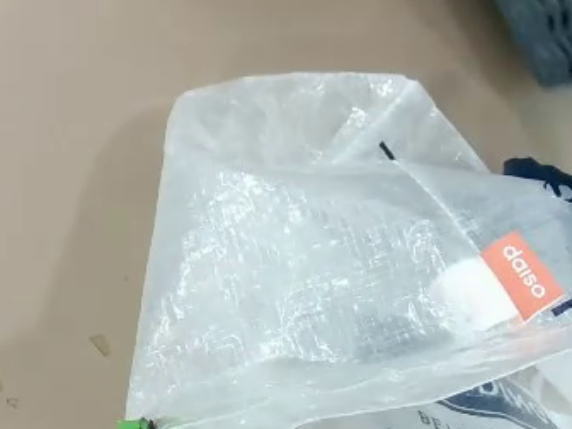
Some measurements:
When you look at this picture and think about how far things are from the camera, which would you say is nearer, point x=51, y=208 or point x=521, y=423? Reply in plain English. Closer: point x=521, y=423
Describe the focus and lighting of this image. The image is slightly soft, with bright glare reflecting off the shiny plastic.
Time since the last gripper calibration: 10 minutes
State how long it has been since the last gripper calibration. It has been 10 minutes since the last gripper calibration.
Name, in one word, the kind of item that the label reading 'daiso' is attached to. Bag
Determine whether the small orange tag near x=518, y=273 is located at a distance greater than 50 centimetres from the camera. no
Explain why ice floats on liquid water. Ice floats because it is less dense than liquid water.
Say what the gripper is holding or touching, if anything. Possibly the translucent plastic bag
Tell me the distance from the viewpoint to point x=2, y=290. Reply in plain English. Approximately 28.3 centimetres.
